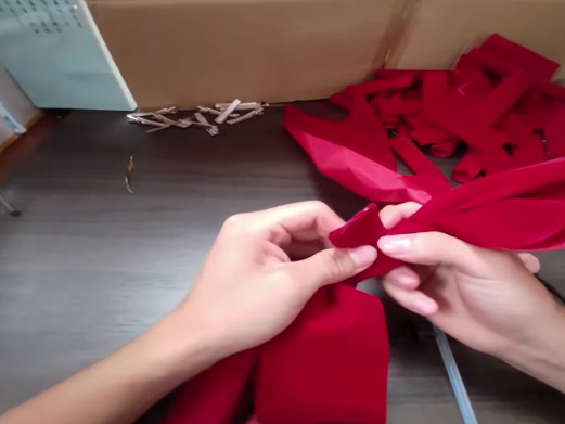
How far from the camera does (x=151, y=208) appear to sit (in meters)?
0.341

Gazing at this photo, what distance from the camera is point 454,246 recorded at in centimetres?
17.1

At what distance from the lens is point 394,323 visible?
0.247m

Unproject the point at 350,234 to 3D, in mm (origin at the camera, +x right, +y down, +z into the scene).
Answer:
(33, 14, 169)

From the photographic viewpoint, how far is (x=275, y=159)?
0.415 metres

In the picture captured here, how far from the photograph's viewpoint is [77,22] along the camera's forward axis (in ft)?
1.228

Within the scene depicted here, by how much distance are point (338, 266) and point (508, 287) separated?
0.082 meters

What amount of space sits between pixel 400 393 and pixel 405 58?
52.0 centimetres

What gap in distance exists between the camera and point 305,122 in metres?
0.459

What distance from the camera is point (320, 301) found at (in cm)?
18.2

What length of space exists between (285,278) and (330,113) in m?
0.403

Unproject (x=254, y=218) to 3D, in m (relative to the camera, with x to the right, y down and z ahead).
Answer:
(-0.014, 0.004, 0.177)

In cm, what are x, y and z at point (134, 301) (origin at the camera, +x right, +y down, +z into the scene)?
(-10.8, 8.6, 25.8)

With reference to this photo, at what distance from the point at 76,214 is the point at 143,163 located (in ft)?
0.345

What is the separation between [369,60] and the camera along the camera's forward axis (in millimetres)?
470

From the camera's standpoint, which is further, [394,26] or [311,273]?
[394,26]

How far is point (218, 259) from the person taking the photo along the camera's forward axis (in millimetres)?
170

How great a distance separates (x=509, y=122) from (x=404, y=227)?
343mm

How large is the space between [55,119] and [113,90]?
0.415ft

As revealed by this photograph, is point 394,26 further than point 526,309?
Yes
